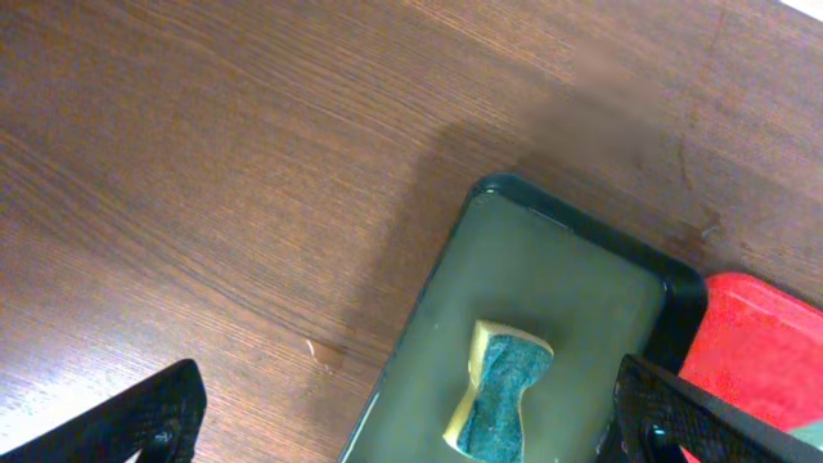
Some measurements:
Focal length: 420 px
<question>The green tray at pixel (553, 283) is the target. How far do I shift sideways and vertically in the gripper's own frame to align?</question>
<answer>In gripper coordinates, pointing the fingers straight at the green tray at pixel (553, 283) calls for a shift of 11.0 cm right and 10.6 cm down.</answer>
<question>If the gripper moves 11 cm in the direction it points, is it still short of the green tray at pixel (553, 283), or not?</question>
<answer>yes</answer>
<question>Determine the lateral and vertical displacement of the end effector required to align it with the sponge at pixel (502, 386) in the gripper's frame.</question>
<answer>The alignment correction needed for the sponge at pixel (502, 386) in the gripper's own frame is 6.4 cm right and 15.6 cm down.</answer>
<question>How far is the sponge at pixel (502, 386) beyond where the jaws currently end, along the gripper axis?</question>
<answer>The forward offset of the sponge at pixel (502, 386) from the gripper's fingertips along the approach axis is 14.6 cm.</answer>
